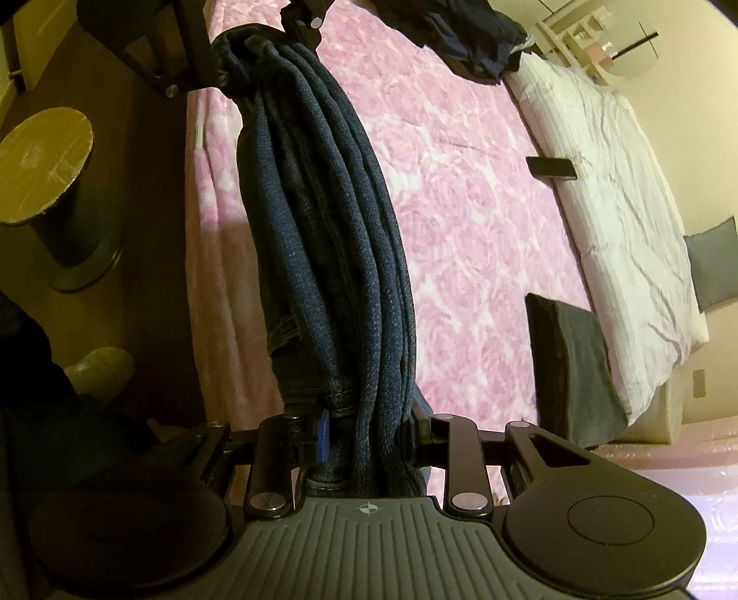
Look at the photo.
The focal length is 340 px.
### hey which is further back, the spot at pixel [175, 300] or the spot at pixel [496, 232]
the spot at pixel [175, 300]

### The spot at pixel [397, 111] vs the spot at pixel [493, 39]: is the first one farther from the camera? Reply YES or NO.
NO

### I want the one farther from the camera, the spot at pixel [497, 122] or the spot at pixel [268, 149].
the spot at pixel [497, 122]

